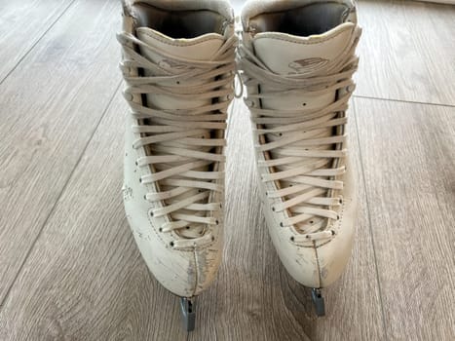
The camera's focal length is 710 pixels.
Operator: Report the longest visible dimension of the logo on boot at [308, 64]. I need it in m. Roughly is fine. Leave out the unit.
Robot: 0.04
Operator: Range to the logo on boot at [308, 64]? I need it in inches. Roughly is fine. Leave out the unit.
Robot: 29
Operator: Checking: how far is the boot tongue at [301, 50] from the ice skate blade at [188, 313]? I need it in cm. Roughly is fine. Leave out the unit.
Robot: 29
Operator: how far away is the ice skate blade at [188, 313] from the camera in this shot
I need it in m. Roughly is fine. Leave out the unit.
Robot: 0.74
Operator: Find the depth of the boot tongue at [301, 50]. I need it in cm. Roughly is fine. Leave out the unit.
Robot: 72
